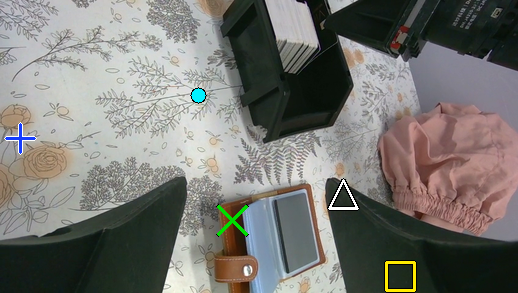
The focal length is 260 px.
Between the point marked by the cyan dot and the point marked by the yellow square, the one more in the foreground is the point marked by the yellow square.
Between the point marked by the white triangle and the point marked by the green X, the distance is 15.5 cm.
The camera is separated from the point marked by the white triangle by 11.9 cm.
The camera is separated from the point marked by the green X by 25.1 cm.
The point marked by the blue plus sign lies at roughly 19.9 cm from the camera.
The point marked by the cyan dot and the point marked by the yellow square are 26.1 cm apart.
